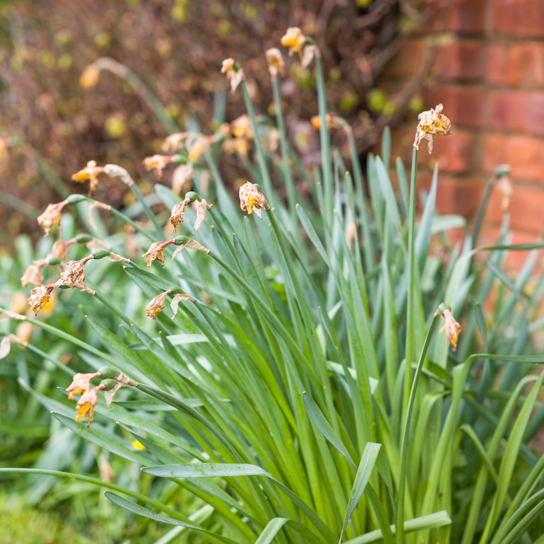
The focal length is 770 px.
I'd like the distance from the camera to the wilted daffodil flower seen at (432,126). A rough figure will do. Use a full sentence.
The depth of the wilted daffodil flower seen at (432,126) is 62 centimetres.

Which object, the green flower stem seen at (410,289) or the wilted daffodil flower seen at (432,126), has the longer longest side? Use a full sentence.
Of the green flower stem seen at (410,289) and the wilted daffodil flower seen at (432,126), the bigger one in real life is the green flower stem.

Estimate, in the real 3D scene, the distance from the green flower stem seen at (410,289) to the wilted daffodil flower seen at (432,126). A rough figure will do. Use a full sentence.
The estimated distance from the wilted daffodil flower seen at (432,126) to the green flower stem seen at (410,289) is 16 centimetres.

